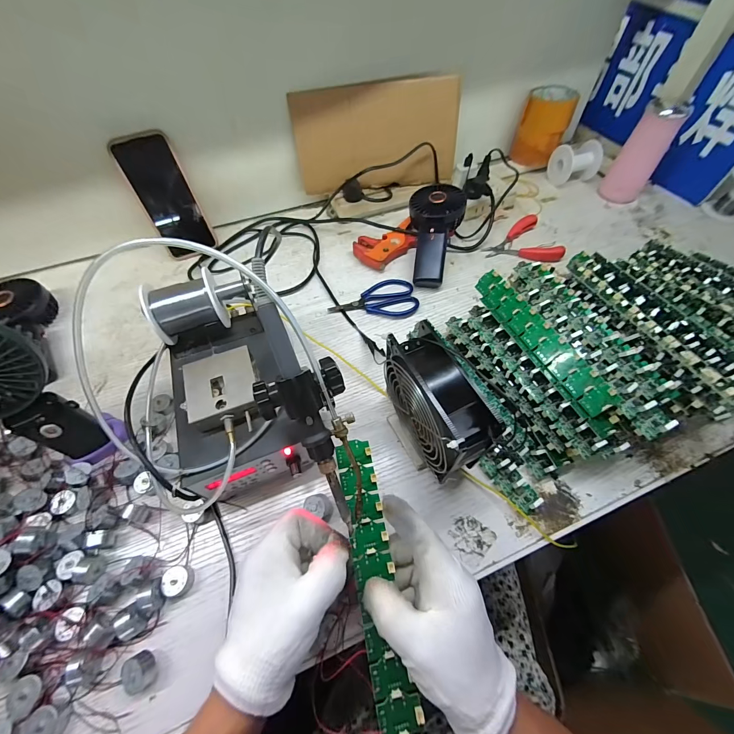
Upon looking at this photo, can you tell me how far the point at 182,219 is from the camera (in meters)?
0.506

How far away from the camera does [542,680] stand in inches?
16.49

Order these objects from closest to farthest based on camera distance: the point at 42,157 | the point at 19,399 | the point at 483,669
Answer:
the point at 483,669
the point at 19,399
the point at 42,157

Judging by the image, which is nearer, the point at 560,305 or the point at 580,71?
the point at 560,305

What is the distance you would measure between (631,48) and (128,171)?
853 mm

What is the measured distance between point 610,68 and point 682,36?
0.119 meters

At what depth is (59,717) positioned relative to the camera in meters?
0.243

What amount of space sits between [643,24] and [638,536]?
0.956 meters

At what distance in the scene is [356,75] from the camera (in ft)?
1.842

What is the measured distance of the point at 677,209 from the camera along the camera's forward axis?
550 mm

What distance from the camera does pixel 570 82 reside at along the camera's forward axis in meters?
0.598

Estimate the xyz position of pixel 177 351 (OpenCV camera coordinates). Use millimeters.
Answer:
(-206, -17, 352)

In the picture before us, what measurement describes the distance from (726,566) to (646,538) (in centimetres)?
43.0

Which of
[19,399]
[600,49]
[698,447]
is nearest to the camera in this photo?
[19,399]

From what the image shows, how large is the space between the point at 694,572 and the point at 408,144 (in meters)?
1.319

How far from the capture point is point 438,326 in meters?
0.445

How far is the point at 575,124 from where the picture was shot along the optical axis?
66.0 cm

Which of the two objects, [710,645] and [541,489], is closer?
[541,489]

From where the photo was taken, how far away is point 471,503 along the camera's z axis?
0.326 m

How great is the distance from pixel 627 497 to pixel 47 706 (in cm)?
52.2

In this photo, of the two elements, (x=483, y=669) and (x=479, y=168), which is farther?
(x=479, y=168)

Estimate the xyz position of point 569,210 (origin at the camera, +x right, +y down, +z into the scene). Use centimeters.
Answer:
(35.9, -27.7, 57.2)

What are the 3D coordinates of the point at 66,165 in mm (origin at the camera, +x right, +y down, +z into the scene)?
(-429, -288, 460)
